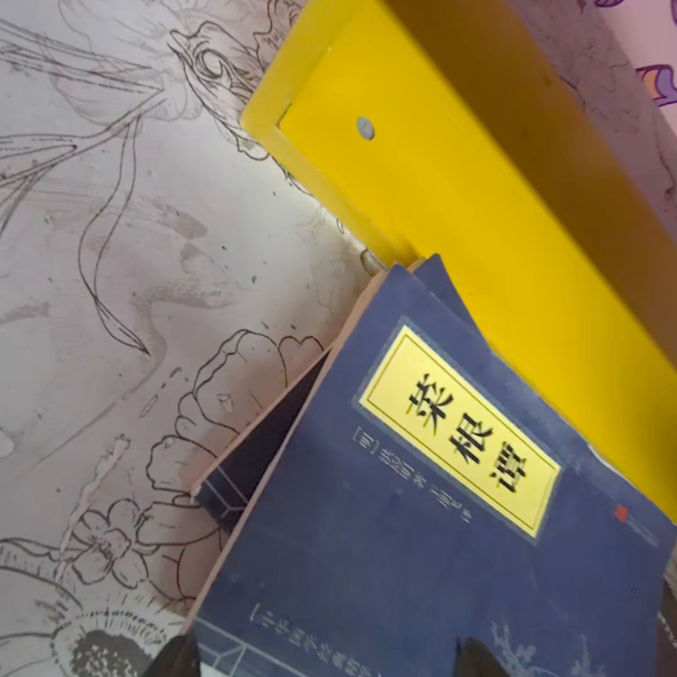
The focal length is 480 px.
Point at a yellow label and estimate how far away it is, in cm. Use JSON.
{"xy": [420, 398], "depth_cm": 16.9}
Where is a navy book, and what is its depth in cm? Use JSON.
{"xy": [439, 519], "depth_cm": 17.1}
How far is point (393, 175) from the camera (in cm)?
21.5
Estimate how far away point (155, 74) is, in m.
0.175
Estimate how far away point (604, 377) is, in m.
0.287
